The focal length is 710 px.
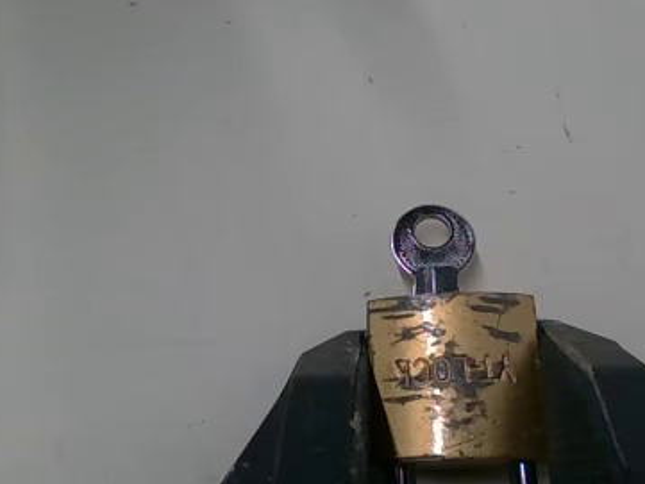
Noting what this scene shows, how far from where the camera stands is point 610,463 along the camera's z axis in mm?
65

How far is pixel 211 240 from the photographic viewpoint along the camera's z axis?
12.0 centimetres

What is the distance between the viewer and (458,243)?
0.365 feet

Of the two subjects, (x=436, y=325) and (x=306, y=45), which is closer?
(x=436, y=325)

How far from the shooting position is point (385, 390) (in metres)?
0.09

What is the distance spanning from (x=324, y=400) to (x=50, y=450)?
53 millimetres

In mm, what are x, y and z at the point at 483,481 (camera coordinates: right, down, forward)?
(23, 34, 96)

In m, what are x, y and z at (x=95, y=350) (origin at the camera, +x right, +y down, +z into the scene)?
(-0.036, 0.017, 0.112)

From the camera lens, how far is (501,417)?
0.288 feet

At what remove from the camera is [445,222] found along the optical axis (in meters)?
0.11

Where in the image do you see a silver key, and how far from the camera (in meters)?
(433, 238), 0.114 meters

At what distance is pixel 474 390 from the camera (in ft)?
0.29

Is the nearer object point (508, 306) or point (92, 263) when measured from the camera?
point (508, 306)

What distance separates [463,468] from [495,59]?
3.09 inches

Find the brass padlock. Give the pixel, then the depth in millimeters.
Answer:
(451, 383), 91 millimeters

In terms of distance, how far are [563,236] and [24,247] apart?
92mm

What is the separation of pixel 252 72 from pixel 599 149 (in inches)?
2.60

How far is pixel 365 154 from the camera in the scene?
12.6 cm
